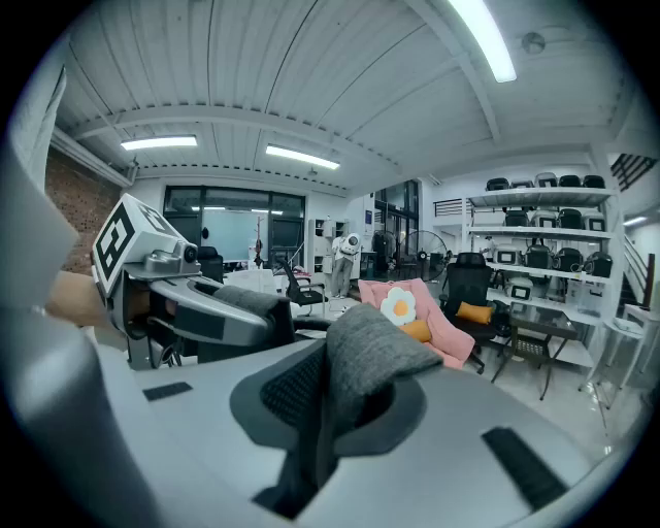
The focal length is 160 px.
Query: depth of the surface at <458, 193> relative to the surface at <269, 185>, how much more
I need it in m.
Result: around 2.70m
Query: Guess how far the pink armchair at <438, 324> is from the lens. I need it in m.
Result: around 1.01m
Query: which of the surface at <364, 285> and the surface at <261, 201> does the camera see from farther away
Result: the surface at <261, 201>
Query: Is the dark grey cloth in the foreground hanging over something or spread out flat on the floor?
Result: The grey cloth is draped over something.
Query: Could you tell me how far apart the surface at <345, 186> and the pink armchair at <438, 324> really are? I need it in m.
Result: around 4.19m
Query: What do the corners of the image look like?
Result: Dark, rounded off by the lens
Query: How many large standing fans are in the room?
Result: One
